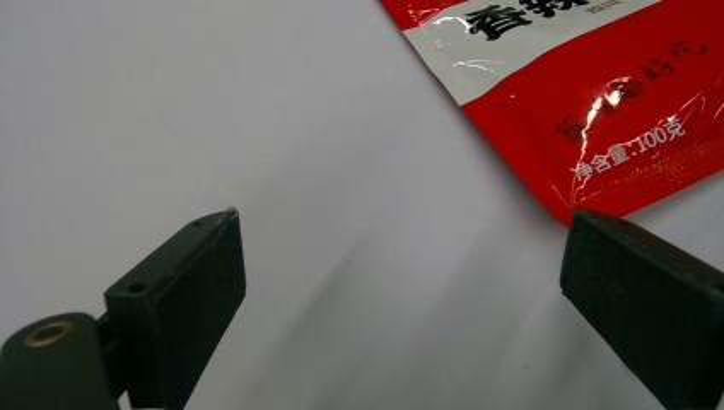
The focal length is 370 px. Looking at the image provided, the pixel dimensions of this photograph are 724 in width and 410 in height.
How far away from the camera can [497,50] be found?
0.501 feet

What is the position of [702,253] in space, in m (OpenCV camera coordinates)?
(0.102, 0.015, 0.111)

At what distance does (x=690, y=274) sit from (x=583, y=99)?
0.09 metres

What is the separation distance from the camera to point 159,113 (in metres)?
0.19

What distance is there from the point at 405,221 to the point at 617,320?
7.2 cm

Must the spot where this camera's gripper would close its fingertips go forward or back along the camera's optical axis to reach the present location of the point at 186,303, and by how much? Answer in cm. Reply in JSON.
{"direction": "back", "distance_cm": 4.3}

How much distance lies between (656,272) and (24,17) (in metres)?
0.39

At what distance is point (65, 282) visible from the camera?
151 millimetres

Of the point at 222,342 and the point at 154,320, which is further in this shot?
the point at 222,342

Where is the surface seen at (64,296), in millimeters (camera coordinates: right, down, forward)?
(-120, 37, 148)

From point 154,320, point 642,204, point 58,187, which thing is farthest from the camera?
point 58,187

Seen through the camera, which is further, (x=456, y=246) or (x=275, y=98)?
(x=275, y=98)

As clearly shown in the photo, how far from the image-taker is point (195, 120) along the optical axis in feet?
0.60

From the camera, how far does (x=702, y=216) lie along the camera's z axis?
0.12 m

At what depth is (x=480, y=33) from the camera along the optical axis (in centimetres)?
16.1

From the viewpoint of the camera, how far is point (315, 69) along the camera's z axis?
0.18 meters

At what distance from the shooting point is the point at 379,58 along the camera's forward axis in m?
0.18

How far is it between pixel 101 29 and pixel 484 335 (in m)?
0.29

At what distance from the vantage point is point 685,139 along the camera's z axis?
0.12m

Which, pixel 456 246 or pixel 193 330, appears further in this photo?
pixel 456 246

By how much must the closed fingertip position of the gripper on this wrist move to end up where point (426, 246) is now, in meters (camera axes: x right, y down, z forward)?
(0.012, 0.007, 0.015)

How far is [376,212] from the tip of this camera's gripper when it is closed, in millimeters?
26

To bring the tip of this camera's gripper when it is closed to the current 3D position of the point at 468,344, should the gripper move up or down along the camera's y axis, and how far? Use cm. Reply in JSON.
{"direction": "down", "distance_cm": 3.5}

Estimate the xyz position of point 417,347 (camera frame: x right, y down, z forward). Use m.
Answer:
(0.017, 0.044, 0.114)

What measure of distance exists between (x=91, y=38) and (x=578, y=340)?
308 millimetres

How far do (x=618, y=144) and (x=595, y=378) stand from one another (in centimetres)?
7.2

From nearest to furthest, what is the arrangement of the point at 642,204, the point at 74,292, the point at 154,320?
1. the point at 154,320
2. the point at 642,204
3. the point at 74,292
